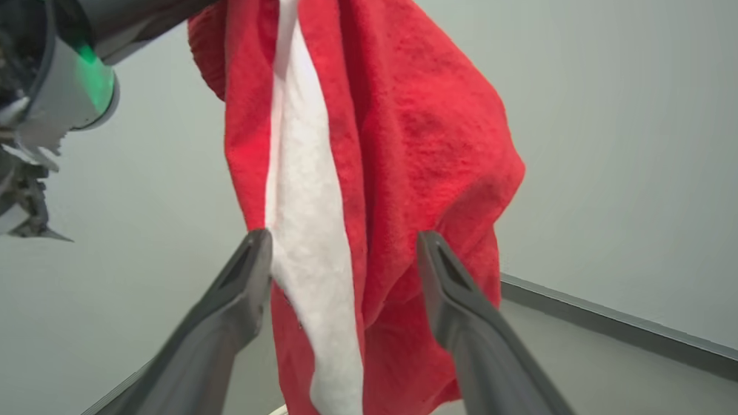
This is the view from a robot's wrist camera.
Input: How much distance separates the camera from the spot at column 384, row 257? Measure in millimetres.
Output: 138 millimetres
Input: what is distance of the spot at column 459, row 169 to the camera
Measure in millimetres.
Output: 150 millimetres
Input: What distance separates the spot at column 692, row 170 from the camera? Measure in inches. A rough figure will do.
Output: 19 inches
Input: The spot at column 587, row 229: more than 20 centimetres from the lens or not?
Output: yes
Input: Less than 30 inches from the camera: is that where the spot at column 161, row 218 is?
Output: yes
